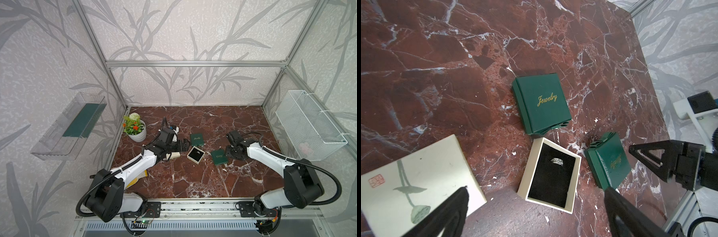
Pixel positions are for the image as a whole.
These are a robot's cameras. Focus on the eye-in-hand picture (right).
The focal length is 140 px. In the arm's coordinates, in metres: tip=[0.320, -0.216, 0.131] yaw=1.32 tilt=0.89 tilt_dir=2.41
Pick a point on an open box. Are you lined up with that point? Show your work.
Open box: pixel (532, 167)
Where the gripper would land if lowered straight down: (496, 177)
Gap right in the picture ≈ 0.045 m
Gap up in the picture ≈ 0.013 m
Picture right, in the arm's axes = (cos(yaw), sin(yaw)) = (cos(1.32), sin(1.32)) = (0.248, 0.969)
Picture up, in the arm's axes = (-sin(yaw), cos(yaw)) = (-0.969, 0.248)
Move = gap right · picture right + gap up · picture up = 0.045 · (0.248, 0.969) + 0.013 · (-0.969, 0.248) = (-0.001, 0.047) m
Target = tip + move = (0.320, -0.216) + (-0.001, 0.047) = (0.319, -0.169) m
Distance to move = √((-0.001)² + 0.047²) = 0.047 m
Lined up (within 0.02 m)? 0.047 ≥ 0.02, so no
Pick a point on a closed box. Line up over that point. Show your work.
Closed box: pixel (542, 103)
Where the gripper would land if lowered straight down: (496, 177)
Gap right in the picture ≈ 0.054 m
Gap up in the picture ≈ 0.106 m
Picture right, in the arm's axes = (cos(yaw), sin(yaw)) = (cos(1.32), sin(1.32)) = (0.248, 0.969)
Picture up, in the arm's axes = (-sin(yaw), cos(yaw)) = (-0.969, 0.248)
Move = gap right · picture right + gap up · picture up = 0.054 · (0.248, 0.969) + 0.106 · (-0.969, 0.248) = (-0.089, 0.079) m
Target = tip + move = (0.320, -0.216) + (-0.089, 0.079) = (0.231, -0.137) m
Distance to move = √((-0.089)² + 0.079²) = 0.119 m
Lined up before moving (within 0.02 m)? 0.119 ≥ 0.02, so no
